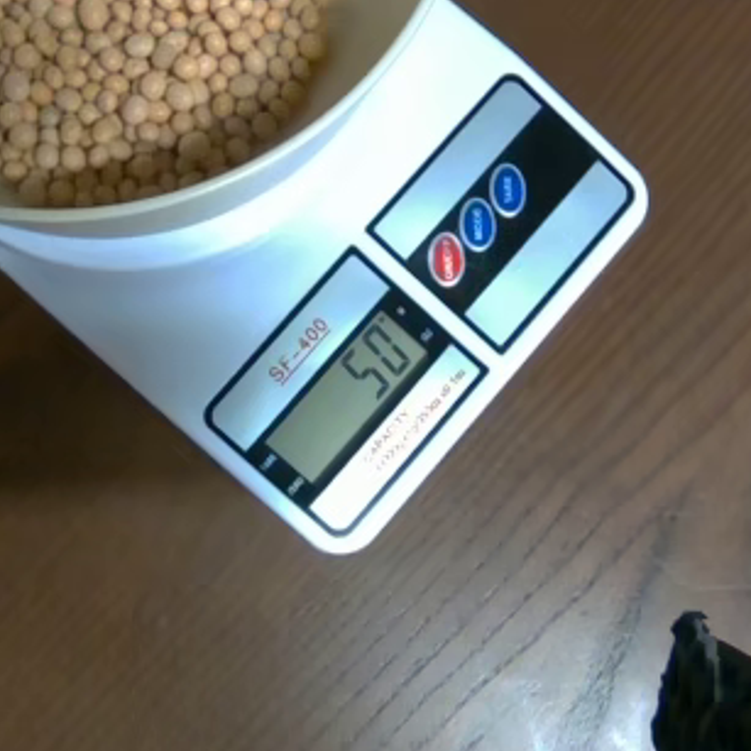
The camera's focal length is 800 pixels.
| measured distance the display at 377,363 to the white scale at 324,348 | 1.7cm |
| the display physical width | 1.9cm |
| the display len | 5.3cm |
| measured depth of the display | 23.8cm |
